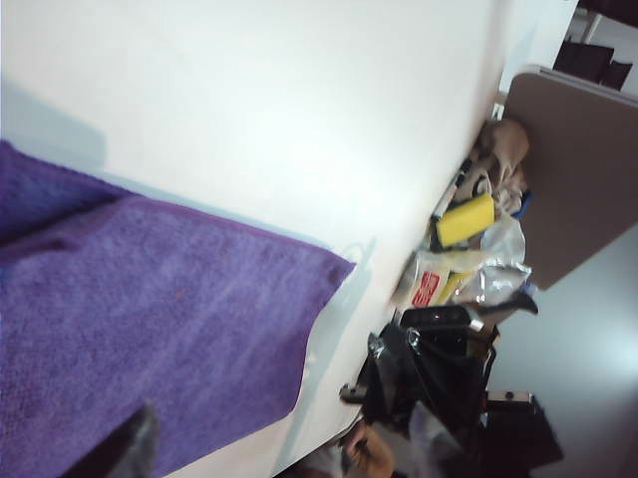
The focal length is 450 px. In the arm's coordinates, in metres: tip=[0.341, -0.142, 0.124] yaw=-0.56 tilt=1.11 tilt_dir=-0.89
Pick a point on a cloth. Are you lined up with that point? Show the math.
Cloth: pixel (138, 299)
Spot straight below the gripper: (16, 269)
Gap right in the image ≈ 0.027 m
Gap up in the image ≈ -0.045 m
Image right, in the arm's axes = (cos(yaw), sin(yaw)) = (cos(-0.56), sin(-0.56)) = (0.847, -0.531)
Image up, in the arm's axes = (-sin(yaw), cos(yaw)) = (0.531, 0.847)
Move = gap right × image right + gap up × image up = 0.027 × (0.847, -0.531) + (-0.045) × (0.531, 0.847) = (-0.001, -0.052) m
New position = tip + move = (0.341, -0.142) + (-0.001, -0.052) = (0.340, -0.194) m
Distance to move = √((-0.001)² + (-0.052)²) = 0.052 m
Lined up (within 0.02 m)? 0.052 ≥ 0.02, so no
